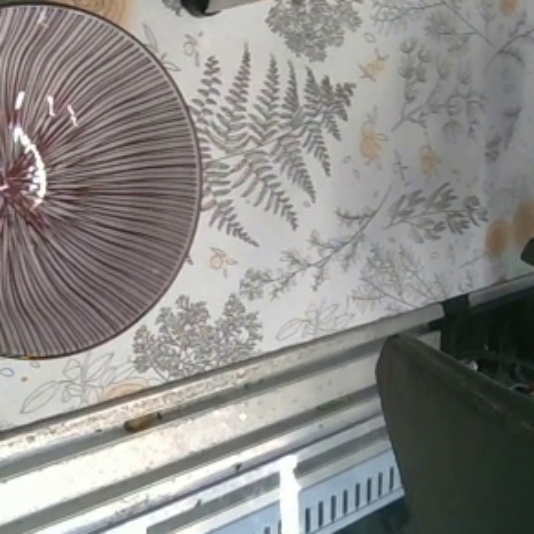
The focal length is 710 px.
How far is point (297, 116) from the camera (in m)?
0.380
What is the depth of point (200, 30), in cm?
33.6
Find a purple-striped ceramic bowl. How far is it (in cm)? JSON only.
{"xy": [22, 187], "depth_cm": 26.9}
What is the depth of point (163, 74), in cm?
24.2
